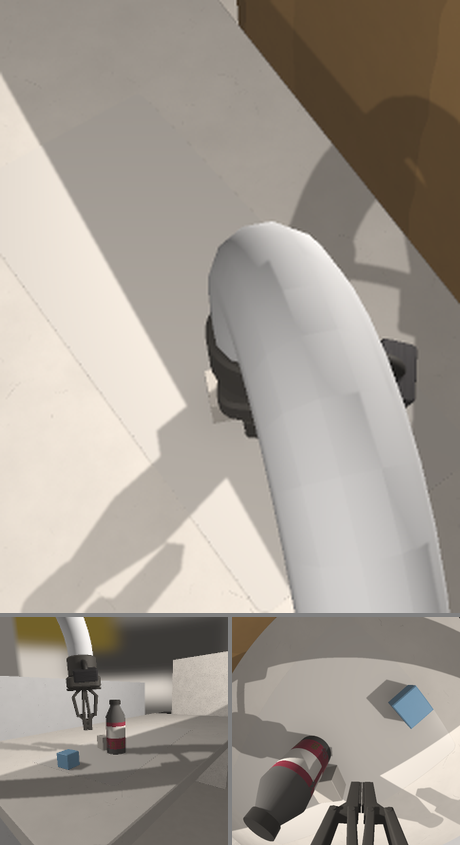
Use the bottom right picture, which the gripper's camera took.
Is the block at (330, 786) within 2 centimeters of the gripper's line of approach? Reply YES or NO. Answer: NO.
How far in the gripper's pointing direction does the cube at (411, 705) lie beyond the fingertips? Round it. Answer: Approx. 3 centimeters.
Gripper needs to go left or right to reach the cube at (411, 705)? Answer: Right.
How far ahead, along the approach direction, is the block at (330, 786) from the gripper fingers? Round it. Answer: Approx. 3 centimeters.
